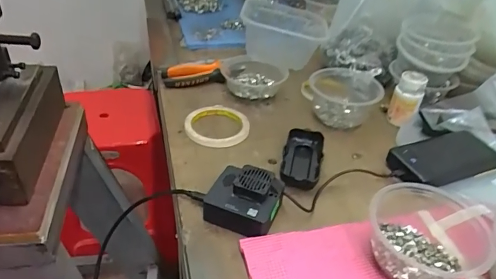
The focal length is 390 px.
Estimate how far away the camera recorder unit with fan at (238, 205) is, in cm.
46.0
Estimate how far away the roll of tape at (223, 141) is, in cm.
60.6
